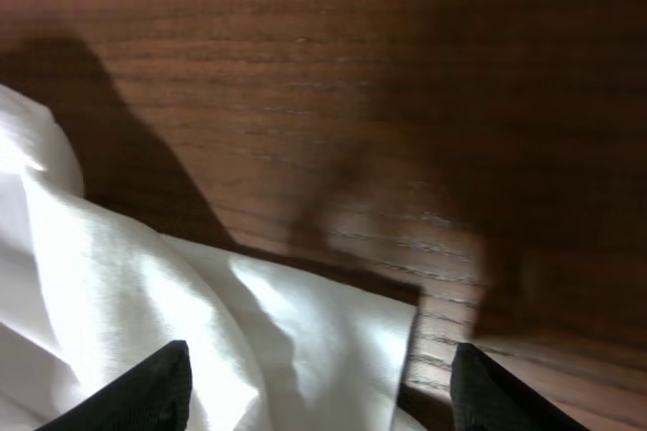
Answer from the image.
Operator: Does the ray from the fingers go within 3.7 cm of the white cloth seen at column 66, row 290?
1) No
2) Yes
Robot: 1
Operator: How far past the fingertips, in the pointing direction, is the white cloth seen at column 66, row 290?
1) 1.2 cm
2) 0.6 cm
3) 2.3 cm
4) 4.6 cm
Robot: 3
